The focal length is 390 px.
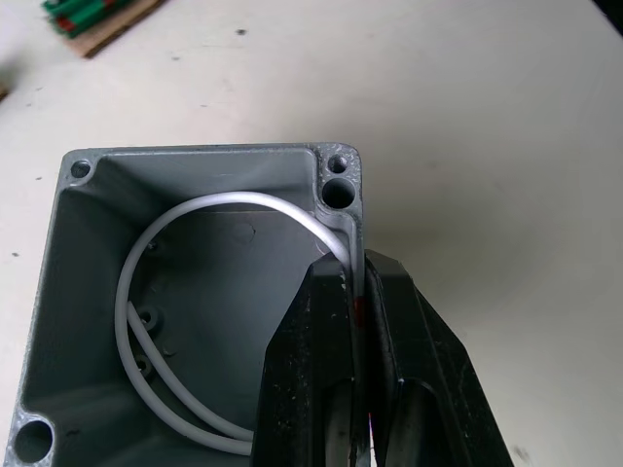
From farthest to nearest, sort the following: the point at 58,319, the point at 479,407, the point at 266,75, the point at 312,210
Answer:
the point at 266,75 → the point at 312,210 → the point at 58,319 → the point at 479,407

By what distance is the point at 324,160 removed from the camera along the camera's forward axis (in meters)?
0.087

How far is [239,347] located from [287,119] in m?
0.104

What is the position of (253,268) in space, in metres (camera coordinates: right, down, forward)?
(-0.017, 0.010, 0.109)

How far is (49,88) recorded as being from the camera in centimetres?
17.5

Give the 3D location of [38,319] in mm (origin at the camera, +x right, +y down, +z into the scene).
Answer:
(-57, 18, 78)

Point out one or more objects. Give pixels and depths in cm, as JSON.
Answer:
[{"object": "box", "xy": [194, 302], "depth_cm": 10.8}]

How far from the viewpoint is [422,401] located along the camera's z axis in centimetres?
5.8

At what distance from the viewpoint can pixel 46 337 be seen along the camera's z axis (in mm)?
79

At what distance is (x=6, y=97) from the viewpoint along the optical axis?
17.3 cm

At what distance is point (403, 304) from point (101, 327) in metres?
0.073

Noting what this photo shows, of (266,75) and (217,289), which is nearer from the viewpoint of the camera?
(217,289)

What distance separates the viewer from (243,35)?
0.184 m

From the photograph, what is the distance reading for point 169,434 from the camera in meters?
0.094

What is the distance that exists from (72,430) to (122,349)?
2.3 cm

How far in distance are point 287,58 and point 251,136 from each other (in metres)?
0.045

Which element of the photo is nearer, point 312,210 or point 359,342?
point 359,342

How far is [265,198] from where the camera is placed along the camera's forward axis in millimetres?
95
